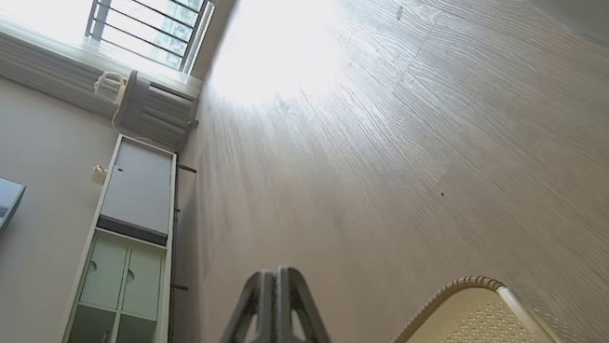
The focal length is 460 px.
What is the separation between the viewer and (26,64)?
328.2 cm

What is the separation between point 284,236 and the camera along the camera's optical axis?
4.307 feet

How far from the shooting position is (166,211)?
218.0 cm

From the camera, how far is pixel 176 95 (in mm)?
3355

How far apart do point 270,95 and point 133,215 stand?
2.670 feet

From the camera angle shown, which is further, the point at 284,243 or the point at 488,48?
the point at 284,243

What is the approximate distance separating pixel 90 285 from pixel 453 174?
1.402 metres

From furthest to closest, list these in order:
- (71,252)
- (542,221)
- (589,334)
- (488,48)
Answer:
(71,252)
(488,48)
(542,221)
(589,334)

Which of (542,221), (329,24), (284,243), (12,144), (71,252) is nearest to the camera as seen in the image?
(542,221)

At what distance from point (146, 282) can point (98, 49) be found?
7.792 feet

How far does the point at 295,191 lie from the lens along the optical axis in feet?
4.400

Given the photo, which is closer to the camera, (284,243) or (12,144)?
(284,243)

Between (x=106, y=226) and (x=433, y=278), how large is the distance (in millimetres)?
1579

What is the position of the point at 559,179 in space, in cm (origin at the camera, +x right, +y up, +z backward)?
(31.5, -1.1, -59.2)

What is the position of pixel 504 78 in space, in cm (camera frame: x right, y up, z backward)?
(30.6, 14.1, -74.1)

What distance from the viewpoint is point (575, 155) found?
0.584 meters

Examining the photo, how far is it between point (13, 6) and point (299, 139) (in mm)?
3094

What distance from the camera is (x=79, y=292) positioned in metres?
1.574

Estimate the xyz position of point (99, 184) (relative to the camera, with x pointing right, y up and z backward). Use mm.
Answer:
(-1223, -76, -2663)

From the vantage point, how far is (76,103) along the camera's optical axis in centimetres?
342.8

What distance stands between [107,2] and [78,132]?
106.0 centimetres

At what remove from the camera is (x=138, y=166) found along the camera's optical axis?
2.414 meters

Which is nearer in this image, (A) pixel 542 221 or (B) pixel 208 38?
(A) pixel 542 221
